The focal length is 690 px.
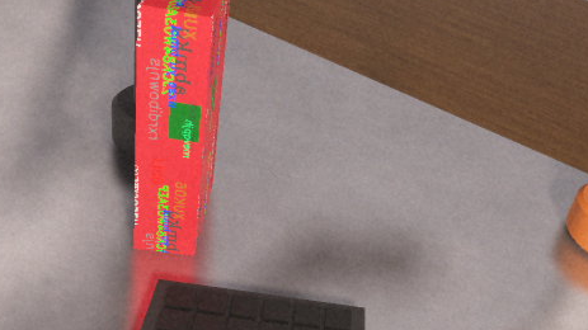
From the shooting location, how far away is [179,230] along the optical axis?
1.534 feet

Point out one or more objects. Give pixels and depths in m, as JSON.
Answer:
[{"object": "box", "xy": [178, 100], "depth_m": 0.415}]

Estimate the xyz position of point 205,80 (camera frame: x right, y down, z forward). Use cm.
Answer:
(-4.9, -4.8, 40.6)

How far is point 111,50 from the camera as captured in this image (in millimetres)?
711

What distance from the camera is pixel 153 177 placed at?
445 millimetres

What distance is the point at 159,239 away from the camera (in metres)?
0.473

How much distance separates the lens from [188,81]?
407 millimetres

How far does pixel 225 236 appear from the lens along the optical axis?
501 mm

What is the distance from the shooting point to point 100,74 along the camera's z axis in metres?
0.669

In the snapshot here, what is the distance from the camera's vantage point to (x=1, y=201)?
0.502 m

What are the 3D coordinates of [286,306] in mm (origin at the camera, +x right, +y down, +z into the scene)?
(-4, 87, 428)
